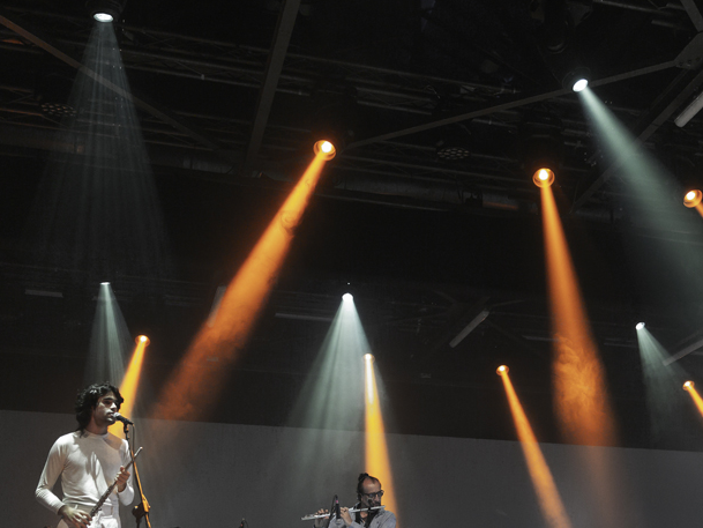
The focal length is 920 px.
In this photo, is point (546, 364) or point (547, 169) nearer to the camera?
point (547, 169)

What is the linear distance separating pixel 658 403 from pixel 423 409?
3.45 m

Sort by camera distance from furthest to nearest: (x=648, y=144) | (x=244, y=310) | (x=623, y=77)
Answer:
(x=244, y=310) > (x=648, y=144) > (x=623, y=77)

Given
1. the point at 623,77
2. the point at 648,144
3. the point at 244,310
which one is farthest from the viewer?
the point at 244,310

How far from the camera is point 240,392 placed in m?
12.1

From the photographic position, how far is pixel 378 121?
7.80 meters

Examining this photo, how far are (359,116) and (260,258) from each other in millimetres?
1614

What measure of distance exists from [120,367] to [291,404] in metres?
2.20

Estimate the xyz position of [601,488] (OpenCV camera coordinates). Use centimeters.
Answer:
(342, 305, 1201)

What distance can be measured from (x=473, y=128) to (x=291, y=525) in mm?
5747

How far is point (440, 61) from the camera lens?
8.02 m

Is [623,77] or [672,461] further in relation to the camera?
[672,461]

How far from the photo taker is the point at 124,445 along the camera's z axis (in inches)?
183

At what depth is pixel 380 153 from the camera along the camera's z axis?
851 cm

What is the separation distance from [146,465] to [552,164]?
6512 millimetres

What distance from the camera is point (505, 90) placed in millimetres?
7612

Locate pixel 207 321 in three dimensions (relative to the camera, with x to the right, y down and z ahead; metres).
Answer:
(-1.73, 0.72, 11.31)

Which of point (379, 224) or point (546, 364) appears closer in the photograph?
point (379, 224)

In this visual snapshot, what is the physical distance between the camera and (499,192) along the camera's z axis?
9.01 meters

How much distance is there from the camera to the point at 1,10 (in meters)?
6.52

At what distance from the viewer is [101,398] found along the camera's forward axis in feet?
15.5

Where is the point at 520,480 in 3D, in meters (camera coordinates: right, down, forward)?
(2.27, 2.90, 11.97)

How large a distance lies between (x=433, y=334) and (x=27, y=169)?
5770 millimetres
